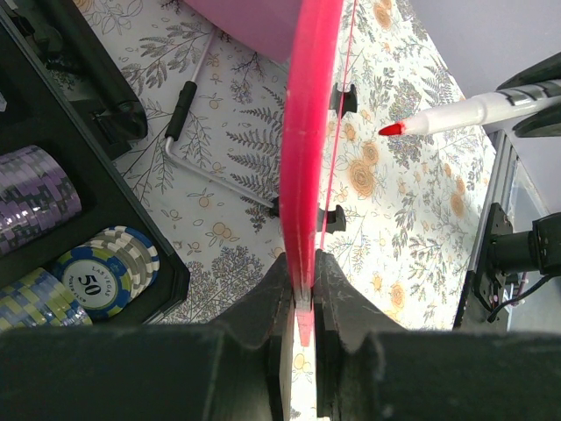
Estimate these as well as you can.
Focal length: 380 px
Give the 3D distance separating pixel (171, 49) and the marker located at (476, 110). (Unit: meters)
Pixel (171, 49) and the marker located at (476, 110) are 0.271 m apart.
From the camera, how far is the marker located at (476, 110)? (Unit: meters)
From the look of it, the marker located at (476, 110) is 0.115 m from the camera.
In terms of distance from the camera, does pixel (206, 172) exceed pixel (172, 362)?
yes
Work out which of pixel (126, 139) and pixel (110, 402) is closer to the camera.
Between pixel (126, 139) and pixel (110, 402), the one closer to the camera is pixel (110, 402).
